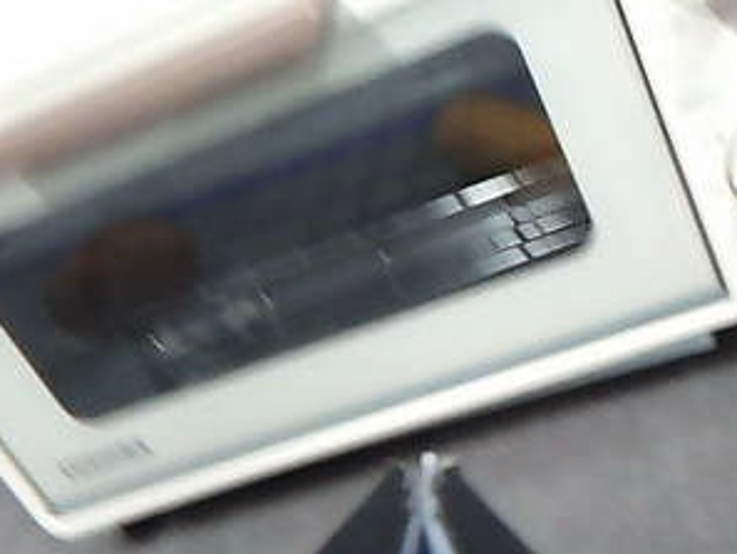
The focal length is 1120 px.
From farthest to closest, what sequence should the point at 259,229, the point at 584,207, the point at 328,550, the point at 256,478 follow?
the point at 256,478
the point at 259,229
the point at 584,207
the point at 328,550

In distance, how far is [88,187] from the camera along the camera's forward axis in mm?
392

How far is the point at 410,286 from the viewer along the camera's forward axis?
0.40 metres

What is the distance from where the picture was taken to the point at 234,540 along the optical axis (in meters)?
0.46

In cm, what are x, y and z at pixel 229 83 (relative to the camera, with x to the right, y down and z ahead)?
(-4.2, -5.9, 34.1)

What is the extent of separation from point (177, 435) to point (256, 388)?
0.136ft

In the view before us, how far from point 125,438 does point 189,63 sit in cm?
17.6

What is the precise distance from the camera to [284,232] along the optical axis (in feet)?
1.31

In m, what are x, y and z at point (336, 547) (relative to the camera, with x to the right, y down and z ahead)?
(-0.003, 0.026, 0.106)

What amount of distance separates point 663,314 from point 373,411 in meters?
0.12

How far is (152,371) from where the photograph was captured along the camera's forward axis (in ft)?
1.43

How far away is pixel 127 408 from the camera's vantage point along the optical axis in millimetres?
446

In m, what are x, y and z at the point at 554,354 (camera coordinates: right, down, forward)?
(0.068, 0.028, 0.405)

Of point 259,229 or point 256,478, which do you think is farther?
point 256,478

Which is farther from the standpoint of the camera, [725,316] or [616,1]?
[725,316]

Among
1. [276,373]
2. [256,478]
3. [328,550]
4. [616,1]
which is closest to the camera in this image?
[328,550]

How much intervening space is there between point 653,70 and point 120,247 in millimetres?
197

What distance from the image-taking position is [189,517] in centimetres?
49.2

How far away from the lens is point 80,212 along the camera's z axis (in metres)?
0.40

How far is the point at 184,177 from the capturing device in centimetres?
39.0

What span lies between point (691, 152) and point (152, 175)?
0.18m

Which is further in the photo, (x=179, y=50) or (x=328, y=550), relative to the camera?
(x=179, y=50)
